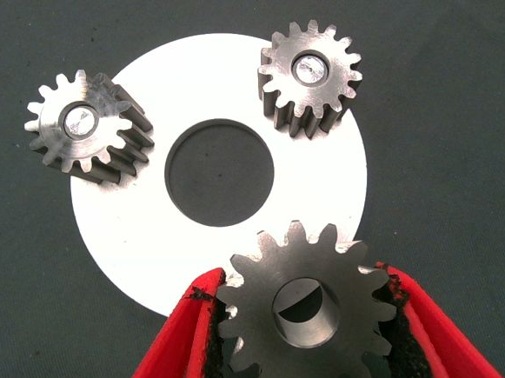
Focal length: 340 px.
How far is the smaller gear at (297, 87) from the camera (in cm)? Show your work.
Physical size ~ 4.1 cm
Edges: (273, 121), (334, 37)
Apparent size = sqrt((334 - 273)**2 + (121 - 37)**2) = 104 px
Depth = focal length * physical size / apparent size = 340 * 4.1 / 104 = 13.4 cm
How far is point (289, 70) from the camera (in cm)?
13.0
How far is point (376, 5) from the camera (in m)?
0.172
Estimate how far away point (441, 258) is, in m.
0.157
